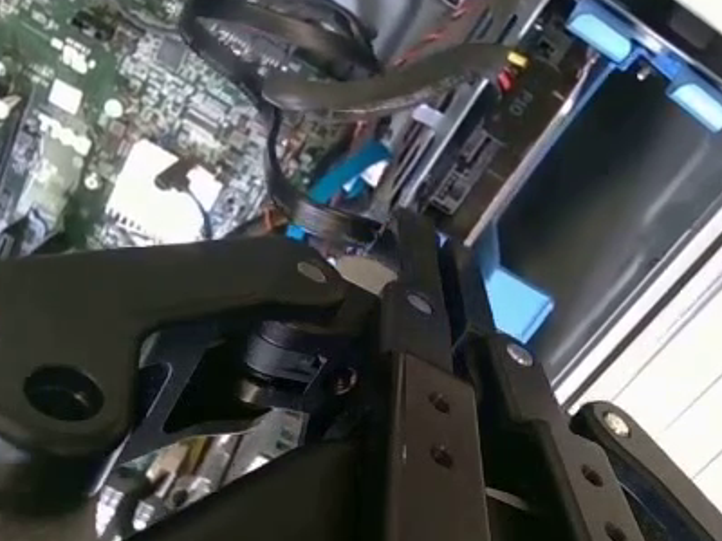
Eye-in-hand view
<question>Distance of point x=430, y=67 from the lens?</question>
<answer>0.173 m</answer>
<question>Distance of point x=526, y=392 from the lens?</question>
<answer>0.114 m</answer>
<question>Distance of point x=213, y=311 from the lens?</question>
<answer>0.095 m</answer>
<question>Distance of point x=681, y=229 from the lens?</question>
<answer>0.196 m</answer>
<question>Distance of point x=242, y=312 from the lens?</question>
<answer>0.100 m</answer>
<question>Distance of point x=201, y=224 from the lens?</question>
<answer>0.360 m</answer>
